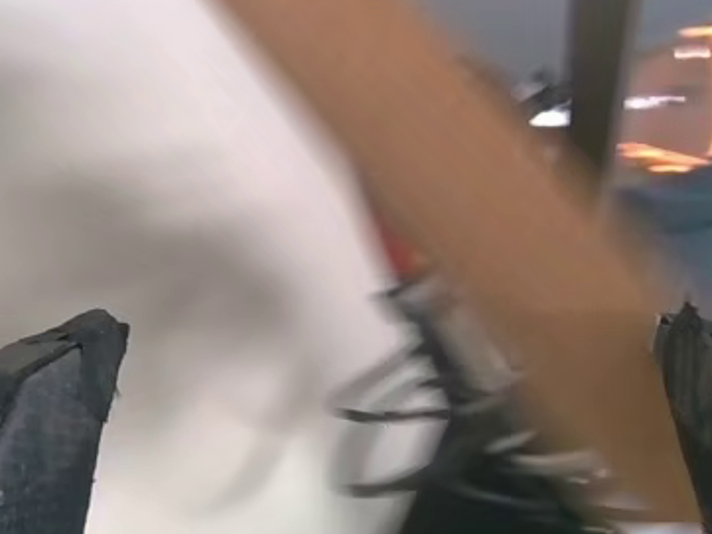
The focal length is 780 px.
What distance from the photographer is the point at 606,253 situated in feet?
0.353

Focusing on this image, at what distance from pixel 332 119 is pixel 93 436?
0.055 metres

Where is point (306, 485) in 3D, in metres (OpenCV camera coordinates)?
(-0.021, 0.092, 0.325)

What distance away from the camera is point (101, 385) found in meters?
0.095

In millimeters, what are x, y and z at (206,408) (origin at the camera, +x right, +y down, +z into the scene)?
(-53, 50, 273)

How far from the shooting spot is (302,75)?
0.113 m

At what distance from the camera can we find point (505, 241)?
111 millimetres

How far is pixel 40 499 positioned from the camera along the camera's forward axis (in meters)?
0.074

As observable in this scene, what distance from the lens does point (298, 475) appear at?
321 millimetres

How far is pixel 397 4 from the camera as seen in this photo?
0.374 ft

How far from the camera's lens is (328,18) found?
0.113 metres

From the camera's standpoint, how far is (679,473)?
0.103 m

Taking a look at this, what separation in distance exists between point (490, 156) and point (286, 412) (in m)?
0.237

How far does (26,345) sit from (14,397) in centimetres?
1.2

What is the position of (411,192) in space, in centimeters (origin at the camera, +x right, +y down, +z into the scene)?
(0.8, -1.1, 11.2)

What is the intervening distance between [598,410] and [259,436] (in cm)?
21.3
